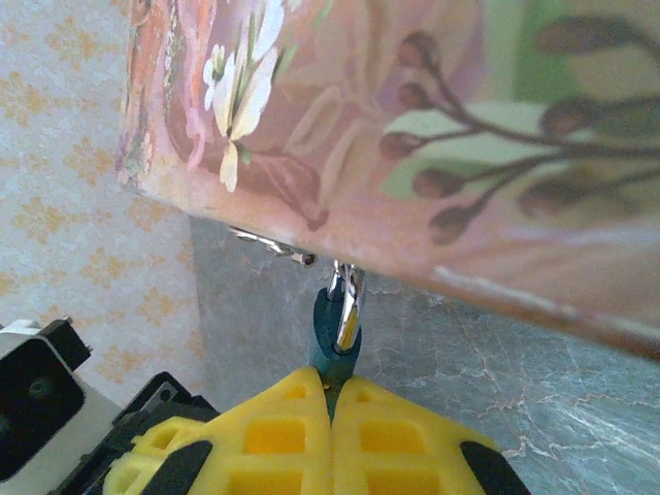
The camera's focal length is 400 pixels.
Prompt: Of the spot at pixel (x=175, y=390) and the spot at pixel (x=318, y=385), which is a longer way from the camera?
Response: spot at pixel (x=175, y=390)

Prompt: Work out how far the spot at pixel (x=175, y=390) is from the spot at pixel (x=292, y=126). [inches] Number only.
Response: 7.7

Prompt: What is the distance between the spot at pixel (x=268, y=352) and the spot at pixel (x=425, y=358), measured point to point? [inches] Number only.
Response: 7.6

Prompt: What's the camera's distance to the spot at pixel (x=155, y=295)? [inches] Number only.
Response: 23.2

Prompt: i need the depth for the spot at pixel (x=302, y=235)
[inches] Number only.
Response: 2.8

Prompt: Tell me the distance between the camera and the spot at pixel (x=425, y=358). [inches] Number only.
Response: 7.8

